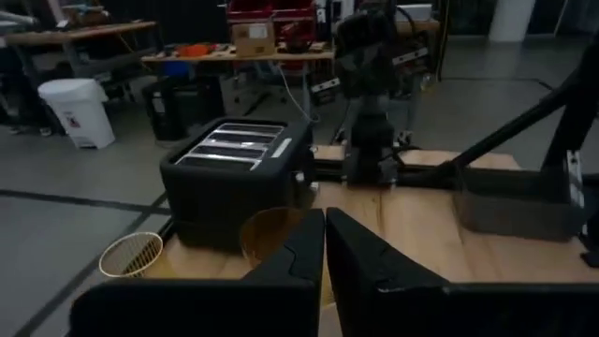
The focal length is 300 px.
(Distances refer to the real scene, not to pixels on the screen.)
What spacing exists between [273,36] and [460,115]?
208.2cm

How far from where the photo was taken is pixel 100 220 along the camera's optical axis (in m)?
1.905

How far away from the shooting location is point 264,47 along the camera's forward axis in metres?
2.473

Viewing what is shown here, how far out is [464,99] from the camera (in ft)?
11.693

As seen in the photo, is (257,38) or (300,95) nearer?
(257,38)

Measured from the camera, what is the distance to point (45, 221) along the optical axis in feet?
6.300

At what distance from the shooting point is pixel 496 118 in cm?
303.4

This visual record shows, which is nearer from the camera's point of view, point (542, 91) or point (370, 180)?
point (370, 180)

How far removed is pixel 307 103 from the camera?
9.618 ft

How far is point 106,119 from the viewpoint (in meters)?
2.779

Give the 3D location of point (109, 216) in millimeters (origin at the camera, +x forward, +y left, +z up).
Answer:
(1929, 1235, -293)

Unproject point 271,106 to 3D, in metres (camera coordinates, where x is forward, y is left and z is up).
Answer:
(3.475, 0.338, 0.743)

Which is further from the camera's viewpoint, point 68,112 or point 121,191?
point 68,112

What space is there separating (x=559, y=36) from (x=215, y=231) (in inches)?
294.60

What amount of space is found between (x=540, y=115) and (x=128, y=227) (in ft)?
6.605

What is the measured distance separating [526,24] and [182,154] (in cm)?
677.5

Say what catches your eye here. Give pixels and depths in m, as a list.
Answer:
- white bin [80,110]: 2.570 m

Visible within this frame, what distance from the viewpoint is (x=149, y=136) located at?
2.995m
